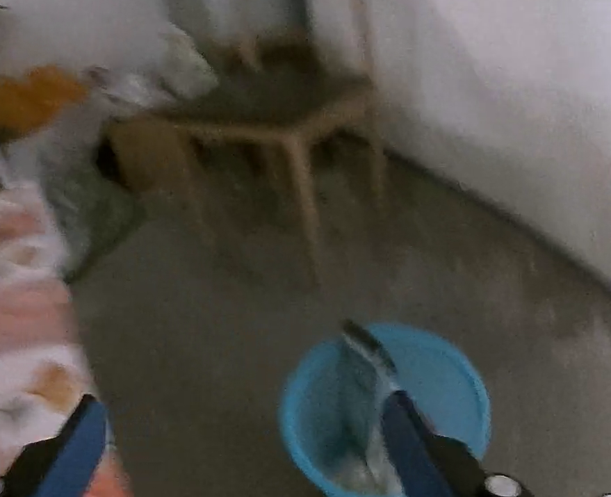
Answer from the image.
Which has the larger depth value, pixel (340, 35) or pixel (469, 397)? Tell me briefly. Pixel (340, 35) is the farther one.
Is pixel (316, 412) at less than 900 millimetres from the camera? Yes.
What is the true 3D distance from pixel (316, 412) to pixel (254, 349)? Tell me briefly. Roughly 315 millimetres in a straight line.
